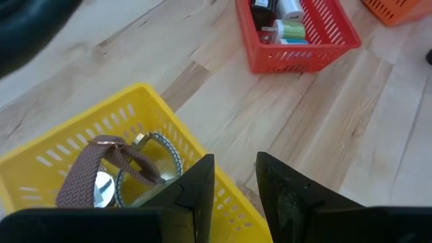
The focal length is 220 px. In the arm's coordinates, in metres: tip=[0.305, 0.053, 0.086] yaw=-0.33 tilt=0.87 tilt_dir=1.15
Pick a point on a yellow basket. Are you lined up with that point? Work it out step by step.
Yellow basket: at (47, 158)
Where the gripper would land if it went straight down: (226, 182)
Error right in the image ≈ -0.129 m
Error up in the image ≈ 0.018 m
Image right, in the arm's axes = (cos(yaw), sin(yaw)) = (cos(-0.33), sin(-0.33)) = (0.946, -0.324)
Image up, in the arm's axes = (-sin(yaw), cos(yaw)) = (0.324, 0.946)
Move = error right × image right + error up × image up = -0.129 × (0.946, -0.324) + 0.018 × (0.324, 0.946) = (-0.116, 0.059) m
Target = tip + move = (0.305, 0.053) + (-0.116, 0.059) = (0.189, 0.112) m
Length of the move = √((-0.116)² + 0.059²) = 0.130 m
Lined up (within 0.02 m)? 0.130 ≥ 0.02, so no
